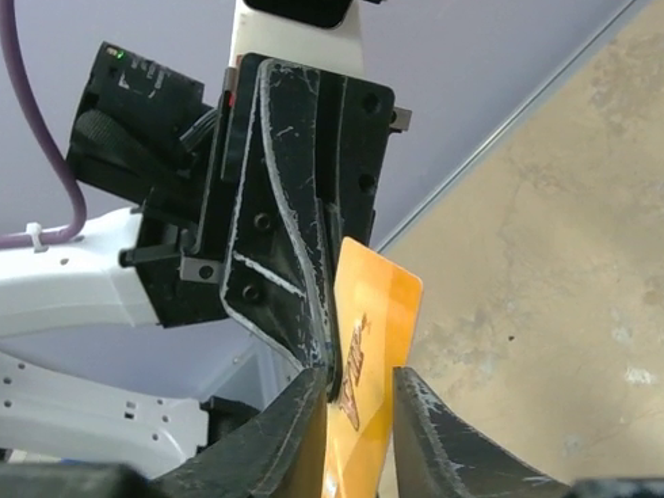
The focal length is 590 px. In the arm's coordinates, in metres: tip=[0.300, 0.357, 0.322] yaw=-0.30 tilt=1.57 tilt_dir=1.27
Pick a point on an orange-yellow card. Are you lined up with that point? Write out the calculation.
Orange-yellow card: at (376, 286)
Spot straight below the gripper: below the image
Offset right in the image ≈ 0.012 m
Offset up in the image ≈ 0.022 m
Image right, in the arm's axes = (cos(yaw), sin(yaw)) = (cos(-0.30), sin(-0.30)) = (0.955, -0.296)
Image up, in the arm's axes = (-sin(yaw), cos(yaw)) = (0.296, 0.955)
Move = offset right * image right + offset up * image up = 0.012 * (0.955, -0.296) + 0.022 * (0.296, 0.955) = (0.018, 0.017) m
Goal = tip + move = (0.300, 0.357) + (0.018, 0.017) = (0.318, 0.374) m
Length of the move = sqrt(0.018^2 + 0.017^2) = 0.025 m
Lined up (within 0.02 m)? 0.025 >= 0.02, so no
